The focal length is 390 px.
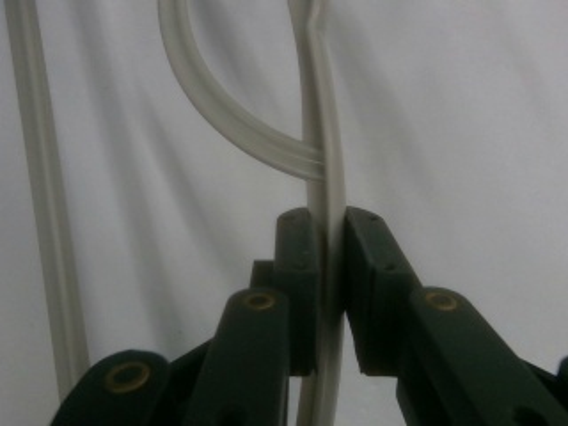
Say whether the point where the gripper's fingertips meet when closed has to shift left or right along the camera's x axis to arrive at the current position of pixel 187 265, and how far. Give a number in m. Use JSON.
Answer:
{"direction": "left", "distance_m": 0.052}

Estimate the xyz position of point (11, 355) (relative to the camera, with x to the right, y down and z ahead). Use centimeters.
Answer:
(-10.7, 5.6, 15.2)

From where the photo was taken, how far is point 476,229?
0.191 m

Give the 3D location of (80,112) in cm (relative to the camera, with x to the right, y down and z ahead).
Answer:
(-8.7, -4.3, 16.6)

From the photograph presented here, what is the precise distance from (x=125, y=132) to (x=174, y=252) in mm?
57

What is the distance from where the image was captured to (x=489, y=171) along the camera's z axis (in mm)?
195

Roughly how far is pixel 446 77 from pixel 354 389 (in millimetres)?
159

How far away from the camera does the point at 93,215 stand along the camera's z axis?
0.163 m

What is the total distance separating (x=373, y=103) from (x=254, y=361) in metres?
0.164

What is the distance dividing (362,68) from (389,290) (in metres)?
0.151

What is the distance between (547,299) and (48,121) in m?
0.249

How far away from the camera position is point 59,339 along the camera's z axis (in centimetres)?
15.5

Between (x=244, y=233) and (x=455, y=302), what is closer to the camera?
(x=455, y=302)

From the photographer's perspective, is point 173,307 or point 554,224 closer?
point 173,307

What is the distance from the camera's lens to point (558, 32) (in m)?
0.211

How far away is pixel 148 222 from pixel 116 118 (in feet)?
0.157

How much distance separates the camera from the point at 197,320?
0.165m

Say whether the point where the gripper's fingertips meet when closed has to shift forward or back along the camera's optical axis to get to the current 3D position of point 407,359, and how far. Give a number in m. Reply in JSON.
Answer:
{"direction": "back", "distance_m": 0.047}

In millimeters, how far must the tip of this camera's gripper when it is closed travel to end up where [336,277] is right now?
31

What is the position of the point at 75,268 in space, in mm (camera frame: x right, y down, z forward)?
(-86, 23, 159)

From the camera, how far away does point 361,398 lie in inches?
6.72

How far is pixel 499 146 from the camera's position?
19.8 centimetres

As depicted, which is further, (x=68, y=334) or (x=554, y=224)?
(x=554, y=224)

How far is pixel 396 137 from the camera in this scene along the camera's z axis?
0.189 metres

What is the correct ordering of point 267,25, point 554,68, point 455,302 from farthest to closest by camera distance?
point 554,68 > point 267,25 > point 455,302

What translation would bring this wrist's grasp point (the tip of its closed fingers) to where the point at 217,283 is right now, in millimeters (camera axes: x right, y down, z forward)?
(-39, 24, 56)

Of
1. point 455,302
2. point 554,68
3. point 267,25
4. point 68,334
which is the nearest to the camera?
point 455,302
